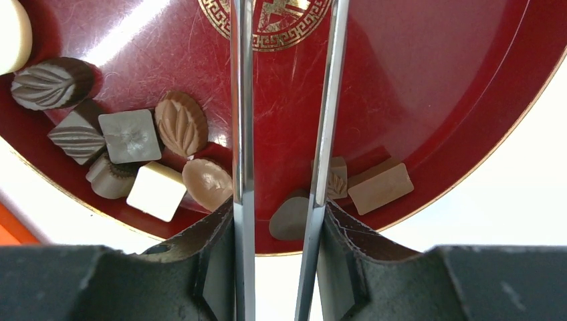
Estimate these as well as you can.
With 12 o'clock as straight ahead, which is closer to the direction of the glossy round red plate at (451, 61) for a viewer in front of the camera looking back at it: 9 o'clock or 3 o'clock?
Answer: 9 o'clock
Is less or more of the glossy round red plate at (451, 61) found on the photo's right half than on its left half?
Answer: more
